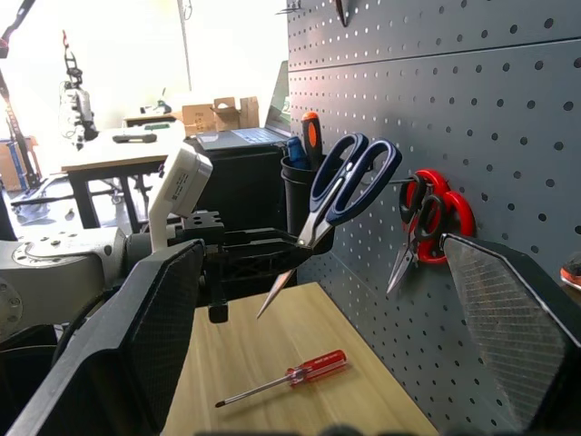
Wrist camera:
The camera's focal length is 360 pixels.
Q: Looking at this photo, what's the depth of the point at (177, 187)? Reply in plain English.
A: About 22.6 centimeters from the camera.
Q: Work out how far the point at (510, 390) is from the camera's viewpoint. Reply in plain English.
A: 7.5 centimeters or so.
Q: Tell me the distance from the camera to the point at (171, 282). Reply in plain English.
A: Its depth is about 8.1 centimeters.
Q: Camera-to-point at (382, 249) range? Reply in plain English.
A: 42.9 centimeters.
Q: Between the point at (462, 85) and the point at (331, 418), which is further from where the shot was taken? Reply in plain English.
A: The more distant is the point at (331, 418).
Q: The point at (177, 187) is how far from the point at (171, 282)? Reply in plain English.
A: I get 15.5 centimeters.
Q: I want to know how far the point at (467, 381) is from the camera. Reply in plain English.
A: I'd say 32.7 centimeters.
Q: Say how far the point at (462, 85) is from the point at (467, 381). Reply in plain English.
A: ~26.2 centimeters
